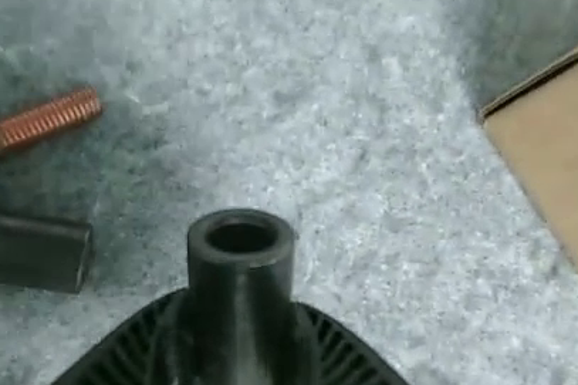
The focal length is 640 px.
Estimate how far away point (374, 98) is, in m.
0.195
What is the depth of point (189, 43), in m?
0.185
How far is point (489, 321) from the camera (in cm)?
18.8
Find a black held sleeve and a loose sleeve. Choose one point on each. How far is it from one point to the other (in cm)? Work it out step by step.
Black held sleeve: at (240, 280), depth ≈ 10.7 cm
Loose sleeve: at (12, 247), depth ≈ 14.9 cm
Gap across the image ≈ 5.5 cm
Depth gap = 14.9 − 10.7 = 4.2 cm
Straight-line distance = √(gap across the image² + depth gap²) = √(5.5² + 4.2²) = 6.9 cm
